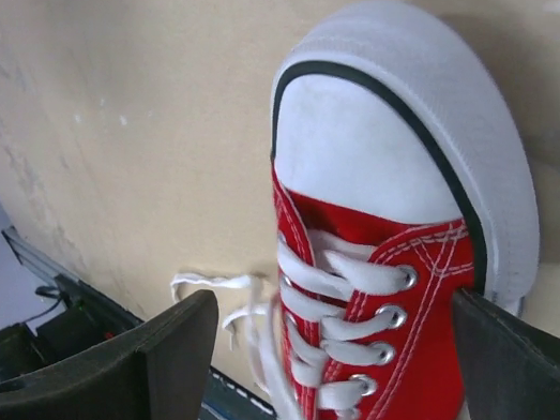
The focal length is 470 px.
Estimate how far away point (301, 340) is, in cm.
16.7
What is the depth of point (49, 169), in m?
0.448
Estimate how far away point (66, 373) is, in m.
0.081
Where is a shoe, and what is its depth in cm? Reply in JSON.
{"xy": [406, 206], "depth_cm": 12.8}
